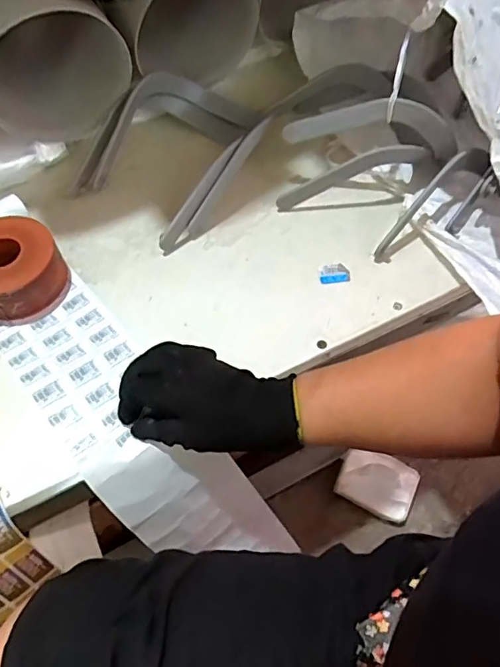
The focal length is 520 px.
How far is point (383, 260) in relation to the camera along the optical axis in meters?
0.553

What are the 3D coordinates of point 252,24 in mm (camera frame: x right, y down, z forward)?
(3, -386, 646)

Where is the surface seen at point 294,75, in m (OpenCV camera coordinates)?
(0.062, -0.364, 0.731)

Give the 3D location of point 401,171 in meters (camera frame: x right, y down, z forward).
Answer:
(0.177, -0.189, 0.604)

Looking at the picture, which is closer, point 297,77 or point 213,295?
point 213,295

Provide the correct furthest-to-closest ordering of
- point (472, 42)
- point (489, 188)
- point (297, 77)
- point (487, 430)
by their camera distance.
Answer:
point (297, 77)
point (489, 188)
point (472, 42)
point (487, 430)

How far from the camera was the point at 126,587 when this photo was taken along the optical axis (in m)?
0.371

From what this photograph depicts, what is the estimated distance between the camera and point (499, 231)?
0.563 metres

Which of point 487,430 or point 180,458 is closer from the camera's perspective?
point 487,430

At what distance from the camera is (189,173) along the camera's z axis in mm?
721

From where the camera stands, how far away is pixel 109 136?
1.988 ft

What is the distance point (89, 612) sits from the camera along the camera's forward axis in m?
0.348

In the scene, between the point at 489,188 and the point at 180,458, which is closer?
the point at 180,458

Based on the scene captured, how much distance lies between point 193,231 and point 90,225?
0.396 feet

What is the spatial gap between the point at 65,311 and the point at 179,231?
0.483ft

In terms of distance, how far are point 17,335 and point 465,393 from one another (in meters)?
0.406

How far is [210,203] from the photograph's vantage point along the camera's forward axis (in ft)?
1.880

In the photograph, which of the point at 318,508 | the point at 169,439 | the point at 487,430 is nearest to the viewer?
the point at 487,430

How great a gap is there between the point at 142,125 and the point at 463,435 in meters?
0.548

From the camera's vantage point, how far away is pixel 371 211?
0.599 m

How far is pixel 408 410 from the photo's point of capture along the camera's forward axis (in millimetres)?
372

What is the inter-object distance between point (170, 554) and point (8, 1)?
542 millimetres

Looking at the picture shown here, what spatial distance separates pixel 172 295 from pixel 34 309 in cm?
13.8
